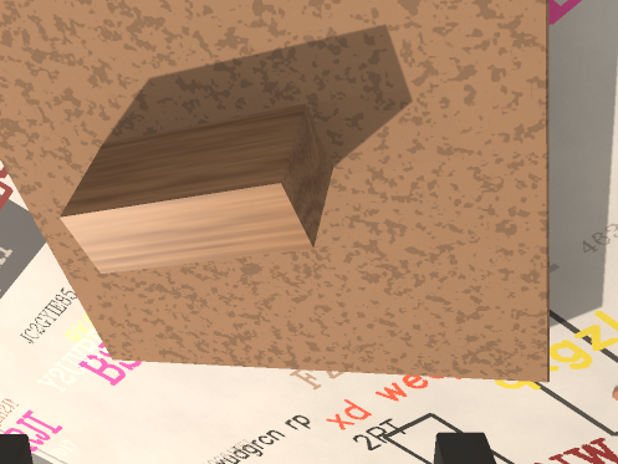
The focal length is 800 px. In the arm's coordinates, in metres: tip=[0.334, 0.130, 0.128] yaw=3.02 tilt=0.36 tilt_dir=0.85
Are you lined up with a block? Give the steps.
Block: pixel (203, 193)
Where the gripper would land: (321, 131)
Gap right in the image ~ -0.025 m
Gap up in the image ~ 0.002 m
Image right, in the arm's axes = (cos(yaw), sin(yaw)) = (cos(3.02), sin(3.02)) = (-0.993, 0.121)
Image up, in the arm's axes = (-sin(yaw), cos(yaw)) = (-0.121, -0.993)
Move = gap right * image right + gap up * image up = -0.025 * (-0.993, 0.121) + 0.002 * (-0.121, -0.993) = (0.025, -0.005) m
Target = tip + move = (0.334, 0.130) + (0.025, -0.005) = (0.359, 0.125) m
Distance to move = sqrt(0.025**2 + (-0.005)**2) = 0.025 m
Lined up (within 0.02 m)? 0.025 >= 0.02, so no
